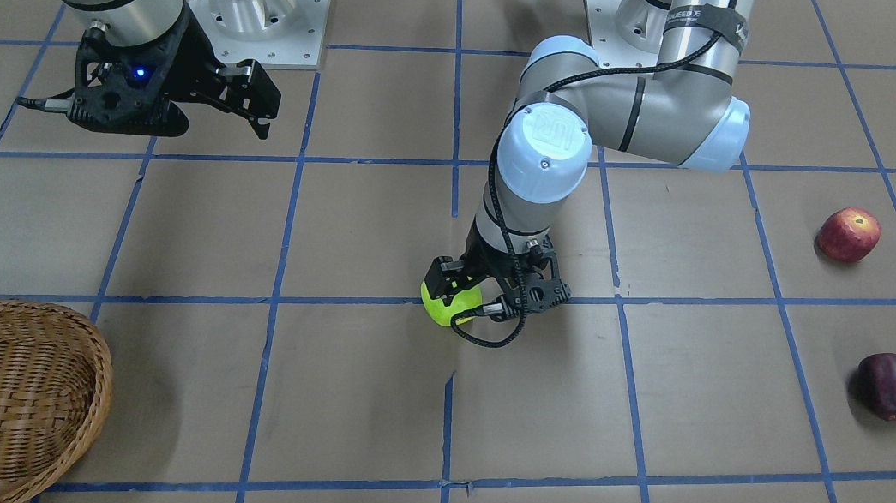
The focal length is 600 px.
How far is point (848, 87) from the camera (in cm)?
109.3
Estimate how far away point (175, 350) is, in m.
0.80
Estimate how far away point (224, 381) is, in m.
0.78
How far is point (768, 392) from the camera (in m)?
0.81
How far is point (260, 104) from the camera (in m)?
0.56
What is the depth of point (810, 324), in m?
0.86
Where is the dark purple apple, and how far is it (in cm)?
(891, 385), 75.7 cm
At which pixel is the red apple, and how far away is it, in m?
(845, 235), 0.870 m
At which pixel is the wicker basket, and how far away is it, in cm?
(32, 382), 75.0 cm
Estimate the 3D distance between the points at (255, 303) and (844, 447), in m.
0.81
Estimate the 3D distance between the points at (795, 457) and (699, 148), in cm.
46.9
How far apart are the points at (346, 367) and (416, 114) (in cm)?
43.8
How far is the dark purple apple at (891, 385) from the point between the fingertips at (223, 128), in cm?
85.6
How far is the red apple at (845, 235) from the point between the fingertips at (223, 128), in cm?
84.0
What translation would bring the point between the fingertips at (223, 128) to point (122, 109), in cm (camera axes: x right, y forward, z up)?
0.7, -17.9, -1.1
